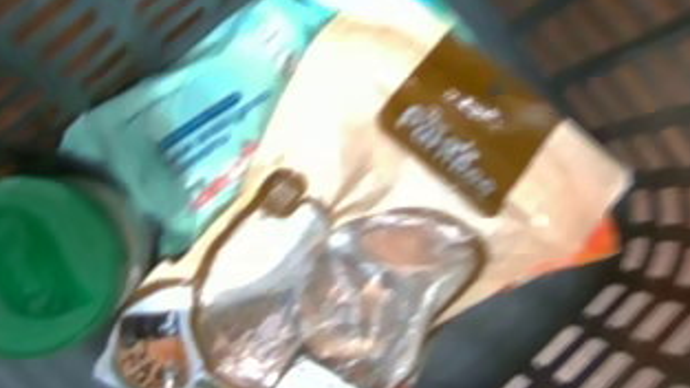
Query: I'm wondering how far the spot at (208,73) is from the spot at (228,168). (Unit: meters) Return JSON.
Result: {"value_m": 0.045}
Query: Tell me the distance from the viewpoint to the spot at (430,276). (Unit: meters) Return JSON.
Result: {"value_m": 0.334}
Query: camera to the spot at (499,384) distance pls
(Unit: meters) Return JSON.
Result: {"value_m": 0.352}
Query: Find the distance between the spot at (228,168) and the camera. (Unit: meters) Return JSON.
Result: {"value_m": 0.331}
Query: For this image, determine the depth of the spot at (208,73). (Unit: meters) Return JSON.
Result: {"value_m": 0.337}
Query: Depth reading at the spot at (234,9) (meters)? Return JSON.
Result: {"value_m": 0.342}
